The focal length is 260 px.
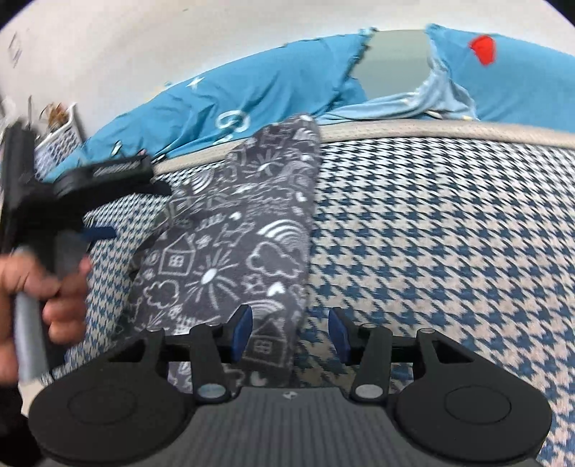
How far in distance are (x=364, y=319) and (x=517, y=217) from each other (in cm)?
20.0

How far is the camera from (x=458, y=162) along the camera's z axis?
0.280m

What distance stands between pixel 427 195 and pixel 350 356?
0.240 meters

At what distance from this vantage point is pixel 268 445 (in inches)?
1.61

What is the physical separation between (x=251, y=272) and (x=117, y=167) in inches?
5.39

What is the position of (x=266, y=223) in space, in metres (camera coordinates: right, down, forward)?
(-0.020, -0.024, 0.242)

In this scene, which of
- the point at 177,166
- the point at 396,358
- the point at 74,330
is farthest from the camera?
the point at 177,166

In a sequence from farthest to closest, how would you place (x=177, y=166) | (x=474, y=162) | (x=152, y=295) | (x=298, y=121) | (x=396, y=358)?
1. (x=177, y=166)
2. (x=298, y=121)
3. (x=474, y=162)
4. (x=152, y=295)
5. (x=396, y=358)

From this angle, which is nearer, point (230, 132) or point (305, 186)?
point (305, 186)

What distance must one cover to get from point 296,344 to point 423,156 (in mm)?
282

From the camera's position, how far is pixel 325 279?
24.3 centimetres

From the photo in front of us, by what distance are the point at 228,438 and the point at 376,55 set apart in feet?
1.536

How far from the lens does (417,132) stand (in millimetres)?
339

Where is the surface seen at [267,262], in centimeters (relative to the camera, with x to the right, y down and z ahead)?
(-1.7, 1.0, 21.9)

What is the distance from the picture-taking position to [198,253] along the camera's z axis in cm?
25.7

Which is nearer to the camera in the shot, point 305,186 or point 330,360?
point 330,360

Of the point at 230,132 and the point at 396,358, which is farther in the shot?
the point at 230,132

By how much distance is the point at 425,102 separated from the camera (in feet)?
1.066

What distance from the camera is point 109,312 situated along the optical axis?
306mm

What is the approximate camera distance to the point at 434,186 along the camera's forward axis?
10.55 inches

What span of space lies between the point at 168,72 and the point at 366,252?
2.100 feet

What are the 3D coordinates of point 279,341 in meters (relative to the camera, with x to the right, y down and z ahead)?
(-0.007, 0.067, 0.188)

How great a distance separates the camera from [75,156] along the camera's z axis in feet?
2.031
